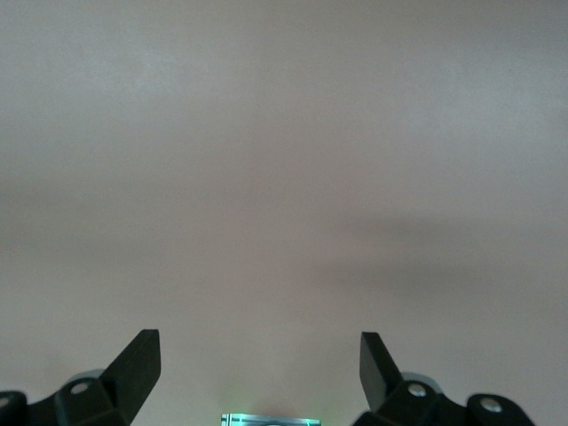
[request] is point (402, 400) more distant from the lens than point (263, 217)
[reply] Nope.
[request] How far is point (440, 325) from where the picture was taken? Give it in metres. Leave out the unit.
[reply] 0.619
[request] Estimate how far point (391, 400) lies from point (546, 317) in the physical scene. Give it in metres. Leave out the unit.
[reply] 0.692
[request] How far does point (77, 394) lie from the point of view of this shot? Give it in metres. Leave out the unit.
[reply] 0.104
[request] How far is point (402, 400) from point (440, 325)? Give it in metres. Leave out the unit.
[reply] 0.593
